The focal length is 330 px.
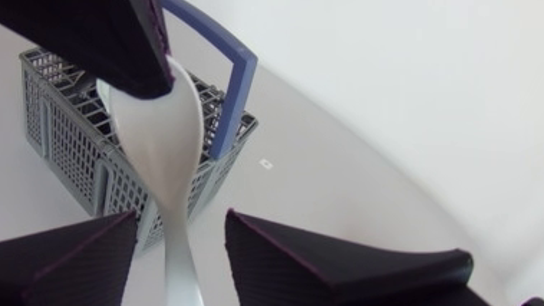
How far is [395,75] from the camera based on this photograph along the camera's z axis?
1.999 ft

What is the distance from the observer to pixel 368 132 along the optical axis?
0.68m

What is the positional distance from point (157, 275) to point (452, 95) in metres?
0.59

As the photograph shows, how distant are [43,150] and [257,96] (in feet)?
1.32

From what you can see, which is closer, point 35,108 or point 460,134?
point 35,108

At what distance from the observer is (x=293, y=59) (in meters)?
0.70

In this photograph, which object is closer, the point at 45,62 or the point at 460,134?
the point at 45,62

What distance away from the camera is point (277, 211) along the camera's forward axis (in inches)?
16.64

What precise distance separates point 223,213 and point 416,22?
1.612 ft

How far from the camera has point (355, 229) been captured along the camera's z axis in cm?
46.7

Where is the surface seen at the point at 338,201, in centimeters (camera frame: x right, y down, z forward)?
(10.4, 7.4, 49.5)

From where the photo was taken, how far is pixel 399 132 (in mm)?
648

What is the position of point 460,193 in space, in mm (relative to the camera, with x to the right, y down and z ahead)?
(415, 89, 620)

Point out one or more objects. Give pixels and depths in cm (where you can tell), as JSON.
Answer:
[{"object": "white spoon", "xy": [170, 163]}, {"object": "basket", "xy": [72, 124], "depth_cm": 24.6}]

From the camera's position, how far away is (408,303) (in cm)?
4.2

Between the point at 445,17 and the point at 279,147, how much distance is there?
401 mm

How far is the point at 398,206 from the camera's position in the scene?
0.56m

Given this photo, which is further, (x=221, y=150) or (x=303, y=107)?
(x=303, y=107)
